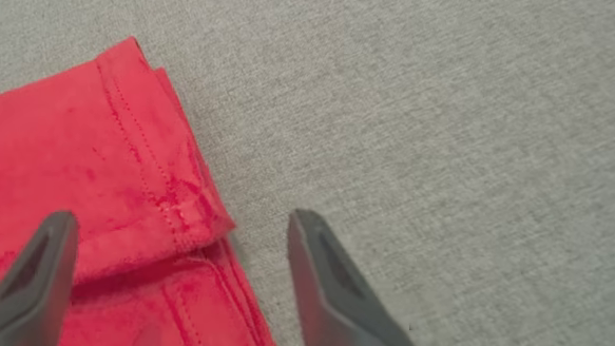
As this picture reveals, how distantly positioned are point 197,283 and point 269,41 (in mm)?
100

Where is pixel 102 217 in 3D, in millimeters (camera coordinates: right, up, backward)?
(-55, -12, -135)

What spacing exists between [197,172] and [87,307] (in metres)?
0.049

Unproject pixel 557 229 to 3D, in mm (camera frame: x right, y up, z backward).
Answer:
(60, -14, -146)

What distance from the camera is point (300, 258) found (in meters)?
0.095

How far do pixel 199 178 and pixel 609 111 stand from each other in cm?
11.4

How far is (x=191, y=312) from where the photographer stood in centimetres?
13.2

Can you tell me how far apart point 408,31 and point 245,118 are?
0.210 ft

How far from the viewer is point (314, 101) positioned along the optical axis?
0.580 feet

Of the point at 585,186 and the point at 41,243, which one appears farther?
the point at 585,186

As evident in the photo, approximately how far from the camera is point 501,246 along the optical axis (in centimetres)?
14.4

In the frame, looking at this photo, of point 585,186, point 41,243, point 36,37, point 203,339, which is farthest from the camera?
point 36,37

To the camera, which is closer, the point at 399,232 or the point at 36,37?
the point at 399,232

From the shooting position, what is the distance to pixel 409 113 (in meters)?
0.171

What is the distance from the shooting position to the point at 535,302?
0.136 metres

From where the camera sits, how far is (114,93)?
15.8 centimetres

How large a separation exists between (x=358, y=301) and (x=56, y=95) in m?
0.125

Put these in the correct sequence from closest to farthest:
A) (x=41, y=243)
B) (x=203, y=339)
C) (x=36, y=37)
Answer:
(x=41, y=243), (x=203, y=339), (x=36, y=37)

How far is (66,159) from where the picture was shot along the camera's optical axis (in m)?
0.144

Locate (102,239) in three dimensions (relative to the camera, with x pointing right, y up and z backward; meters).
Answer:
(-0.054, -0.018, -0.132)

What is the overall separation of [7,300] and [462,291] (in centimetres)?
10.6

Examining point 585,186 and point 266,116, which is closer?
point 585,186

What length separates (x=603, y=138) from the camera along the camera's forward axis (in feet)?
0.529
